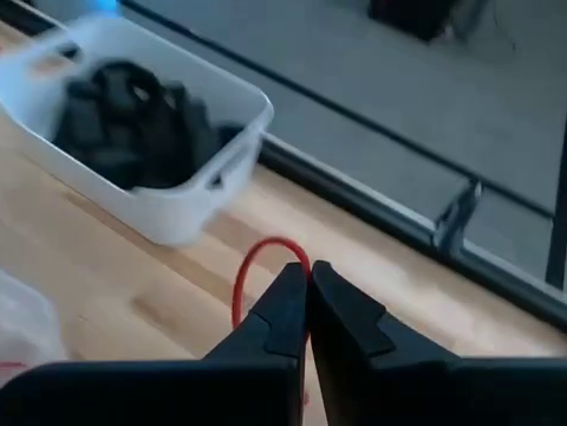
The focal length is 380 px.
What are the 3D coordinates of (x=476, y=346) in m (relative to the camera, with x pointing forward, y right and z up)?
(0.314, 0.157, -0.108)

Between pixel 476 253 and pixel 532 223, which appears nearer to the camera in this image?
pixel 476 253

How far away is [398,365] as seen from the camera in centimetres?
5.5

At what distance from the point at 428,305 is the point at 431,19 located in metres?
2.679

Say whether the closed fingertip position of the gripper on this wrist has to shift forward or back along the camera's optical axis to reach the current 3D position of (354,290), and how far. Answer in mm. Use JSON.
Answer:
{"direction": "back", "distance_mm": 25}

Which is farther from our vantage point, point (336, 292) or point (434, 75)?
point (434, 75)

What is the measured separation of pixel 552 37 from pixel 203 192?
142.72 inches

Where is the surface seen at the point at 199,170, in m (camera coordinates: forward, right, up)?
(0.290, -0.064, 0.032)

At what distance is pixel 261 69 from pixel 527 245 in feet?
4.919

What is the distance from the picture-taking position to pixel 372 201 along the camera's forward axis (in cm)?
36.6

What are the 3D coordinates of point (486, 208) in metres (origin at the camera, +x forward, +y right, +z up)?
(1.697, 0.887, 0.018)

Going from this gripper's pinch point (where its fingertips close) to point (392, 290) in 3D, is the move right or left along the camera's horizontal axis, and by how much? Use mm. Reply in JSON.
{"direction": "right", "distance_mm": 85}

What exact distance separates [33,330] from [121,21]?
0.273 metres

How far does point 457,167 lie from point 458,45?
49.01 inches

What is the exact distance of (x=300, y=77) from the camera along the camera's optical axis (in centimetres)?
202.6

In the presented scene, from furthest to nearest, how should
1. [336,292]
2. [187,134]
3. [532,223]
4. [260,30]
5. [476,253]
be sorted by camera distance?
1. [260,30]
2. [532,223]
3. [476,253]
4. [187,134]
5. [336,292]

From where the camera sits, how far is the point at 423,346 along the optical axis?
62 millimetres

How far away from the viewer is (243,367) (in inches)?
1.34

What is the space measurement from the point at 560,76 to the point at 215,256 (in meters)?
3.118

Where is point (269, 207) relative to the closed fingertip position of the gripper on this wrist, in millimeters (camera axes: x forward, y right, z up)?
(248, -21, 24)

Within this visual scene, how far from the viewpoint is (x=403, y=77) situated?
221.7 cm

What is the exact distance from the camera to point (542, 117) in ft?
7.350

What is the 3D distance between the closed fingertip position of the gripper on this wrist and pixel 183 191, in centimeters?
16.7

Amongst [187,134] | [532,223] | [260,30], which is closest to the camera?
[187,134]

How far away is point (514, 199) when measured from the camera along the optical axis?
1.769m

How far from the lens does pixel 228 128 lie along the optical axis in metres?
0.329

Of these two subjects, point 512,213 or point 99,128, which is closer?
point 99,128
